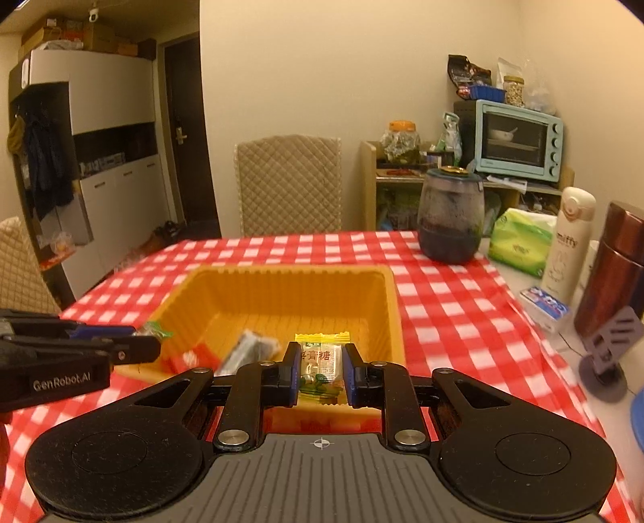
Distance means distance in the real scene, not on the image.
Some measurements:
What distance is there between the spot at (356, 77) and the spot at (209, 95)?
Taking depth into account, the spot at (356, 77) and the spot at (209, 95) are 0.692 m apart.

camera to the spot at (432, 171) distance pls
The spot at (432, 171) appears at a camera distance of 0.490 m.

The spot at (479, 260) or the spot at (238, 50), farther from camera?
Of the spot at (479, 260) and the spot at (238, 50), the one with the larger depth is the spot at (238, 50).

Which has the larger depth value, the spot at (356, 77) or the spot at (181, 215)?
Between the spot at (356, 77) and the spot at (181, 215), the more distant from the lens is the spot at (181, 215).

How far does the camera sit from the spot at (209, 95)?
As far as I can tell, the spot at (209, 95) is 1.172 m from the camera.

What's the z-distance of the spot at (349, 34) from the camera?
The range from the camera to the spot at (349, 34) is 1.025 m.

